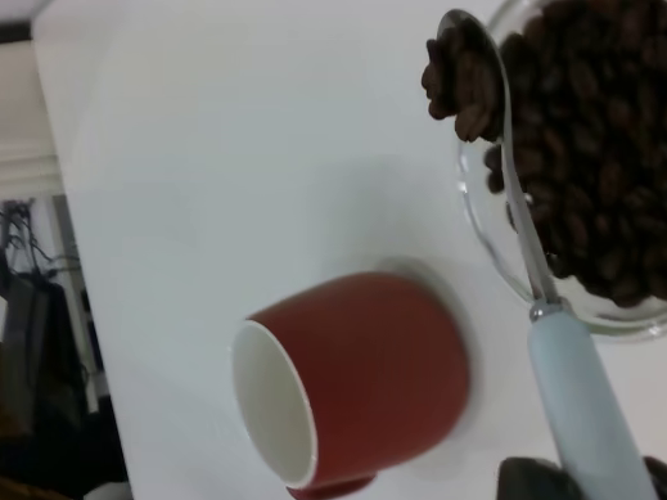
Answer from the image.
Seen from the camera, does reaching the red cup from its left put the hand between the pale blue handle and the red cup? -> No
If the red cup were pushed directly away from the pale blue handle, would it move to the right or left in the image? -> Left
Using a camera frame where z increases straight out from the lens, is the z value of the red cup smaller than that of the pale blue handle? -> No
